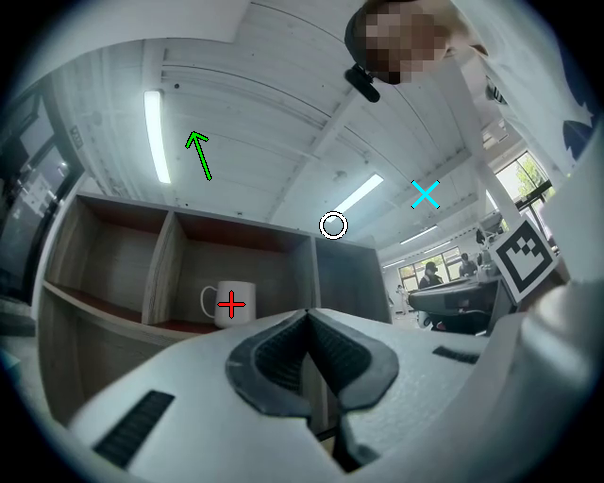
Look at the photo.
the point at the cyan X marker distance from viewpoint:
8.1 ft.
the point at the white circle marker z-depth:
11.7 ft.
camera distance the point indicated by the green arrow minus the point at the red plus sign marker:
3.4 ft.
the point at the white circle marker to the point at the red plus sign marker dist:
11.5 ft.
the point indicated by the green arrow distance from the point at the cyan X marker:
13.8 ft.
